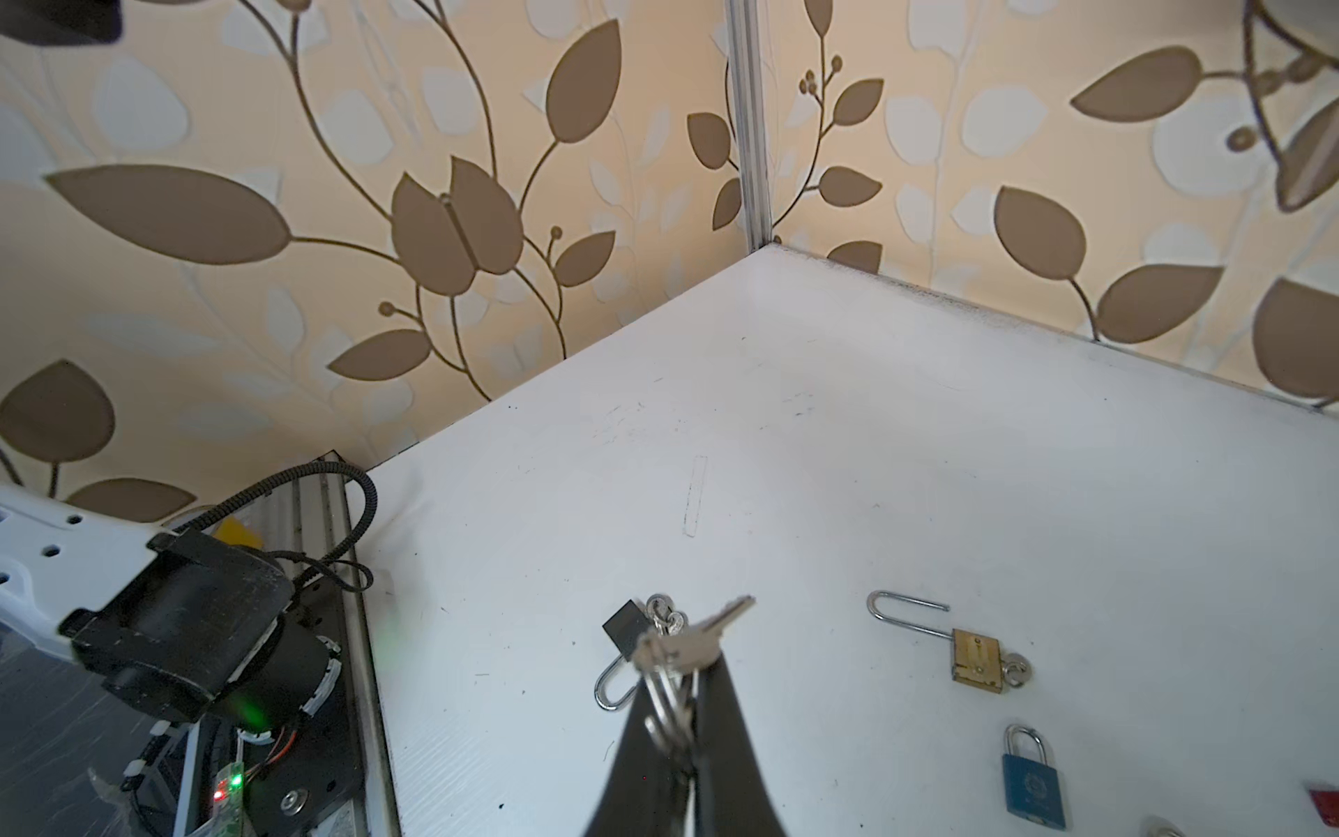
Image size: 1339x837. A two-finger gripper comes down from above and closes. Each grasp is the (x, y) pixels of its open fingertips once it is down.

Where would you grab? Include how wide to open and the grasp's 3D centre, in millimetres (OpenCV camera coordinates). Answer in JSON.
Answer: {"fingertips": [[978, 709], [987, 627]], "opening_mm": 52, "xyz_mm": [187, 154, 297]}

